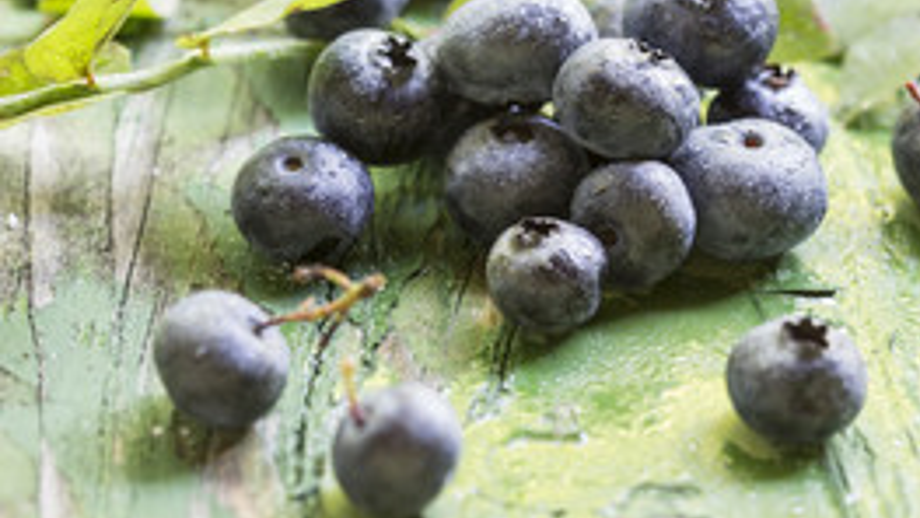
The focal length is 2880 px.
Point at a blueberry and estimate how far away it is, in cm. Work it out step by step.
Pixel: (512, 43)
Edges: (442, 75), (585, 12)
Size in pixels = sqrt((585 - 442)^2 + (75 - 12)^2) = 156 px
Physical size ≈ 1.0 cm
Depth = focal length * physical size / size in pixels = 2880 * 1.0 / 156 = 18.5 cm
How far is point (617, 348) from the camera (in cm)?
18.8
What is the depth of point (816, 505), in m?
0.177
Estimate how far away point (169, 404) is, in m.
0.183
